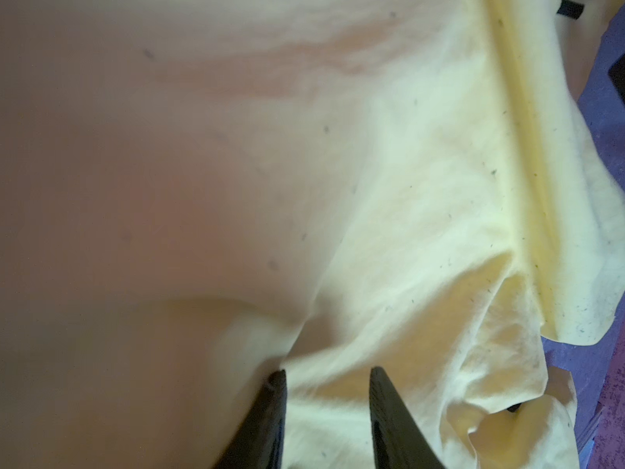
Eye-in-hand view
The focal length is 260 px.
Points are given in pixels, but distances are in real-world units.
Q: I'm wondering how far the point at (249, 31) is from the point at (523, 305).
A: 20.3 cm.
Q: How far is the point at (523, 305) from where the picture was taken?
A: 16.4 cm.
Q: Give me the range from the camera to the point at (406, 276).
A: 11.8 cm.
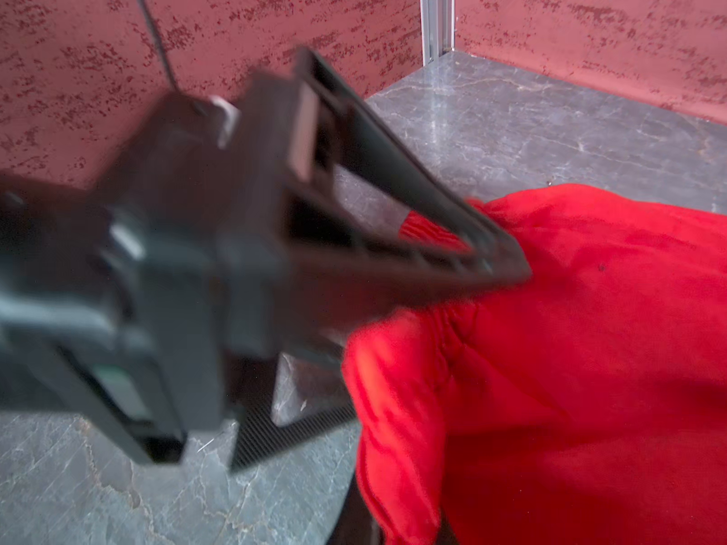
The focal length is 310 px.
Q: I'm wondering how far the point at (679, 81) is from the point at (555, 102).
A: 11.0 cm.
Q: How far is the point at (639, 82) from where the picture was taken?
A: 29.6 cm.
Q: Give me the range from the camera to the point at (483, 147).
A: 28.5 cm.
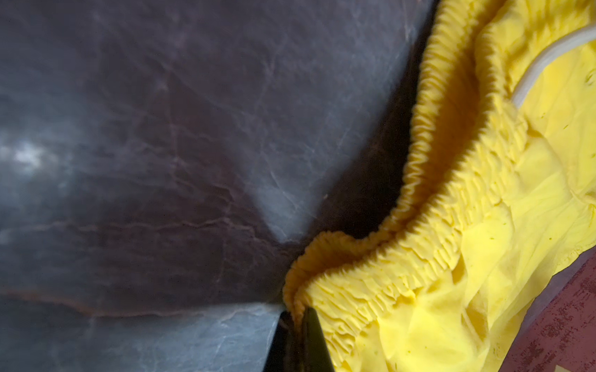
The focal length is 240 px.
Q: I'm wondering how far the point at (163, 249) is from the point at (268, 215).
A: 3.4 cm.
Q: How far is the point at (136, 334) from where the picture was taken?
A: 7.8 cm.
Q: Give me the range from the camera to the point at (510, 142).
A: 9.6 cm.
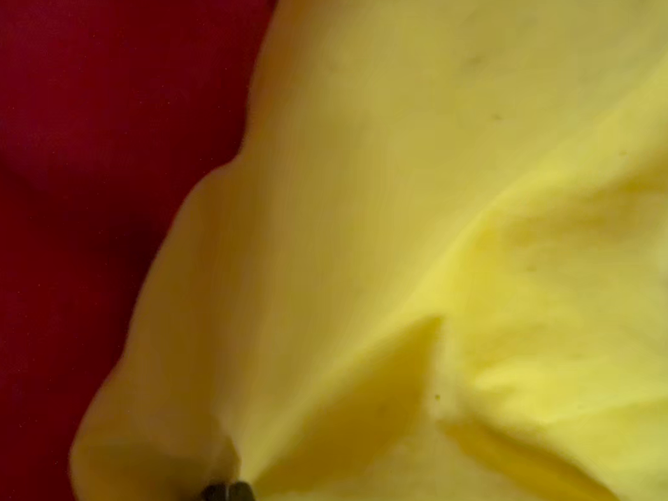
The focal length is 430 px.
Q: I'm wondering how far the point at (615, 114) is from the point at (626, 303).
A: 4.1 cm.
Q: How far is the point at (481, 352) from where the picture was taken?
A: 11.0 cm.
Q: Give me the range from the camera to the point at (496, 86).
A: 8.9 cm.
